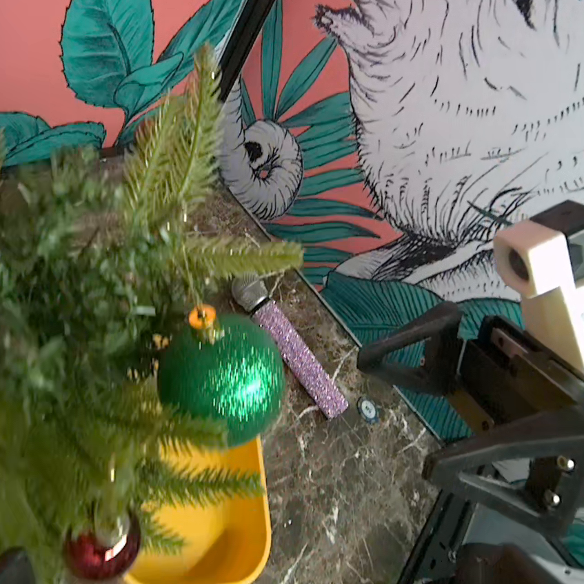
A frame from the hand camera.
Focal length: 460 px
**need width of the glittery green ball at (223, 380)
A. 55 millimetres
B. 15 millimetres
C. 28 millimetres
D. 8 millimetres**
A

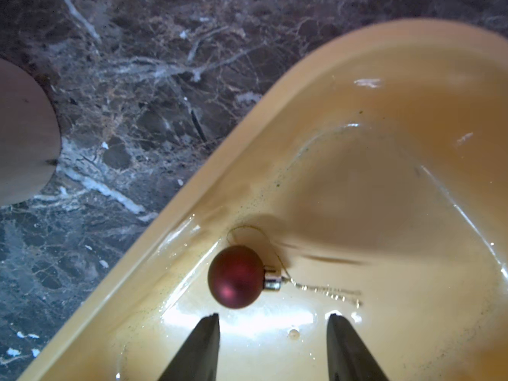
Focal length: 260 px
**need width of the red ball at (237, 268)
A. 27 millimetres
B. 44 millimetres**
A

